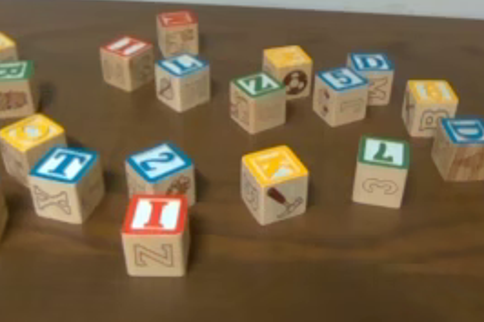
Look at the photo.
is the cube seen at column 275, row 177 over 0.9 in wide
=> yep
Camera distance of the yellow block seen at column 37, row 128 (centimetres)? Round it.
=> Depth: 36 cm.
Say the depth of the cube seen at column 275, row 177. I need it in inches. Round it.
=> I'd say 13 in.
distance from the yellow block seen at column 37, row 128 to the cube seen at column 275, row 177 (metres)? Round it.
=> Close to 0.15 m.
